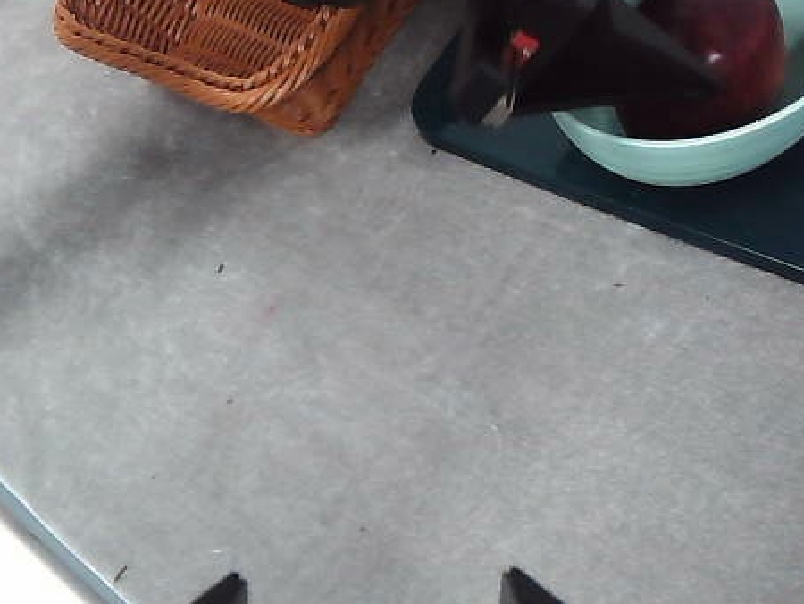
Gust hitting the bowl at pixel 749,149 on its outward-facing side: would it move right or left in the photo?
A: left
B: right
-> A
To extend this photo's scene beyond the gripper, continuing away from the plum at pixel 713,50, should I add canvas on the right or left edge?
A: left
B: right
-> A
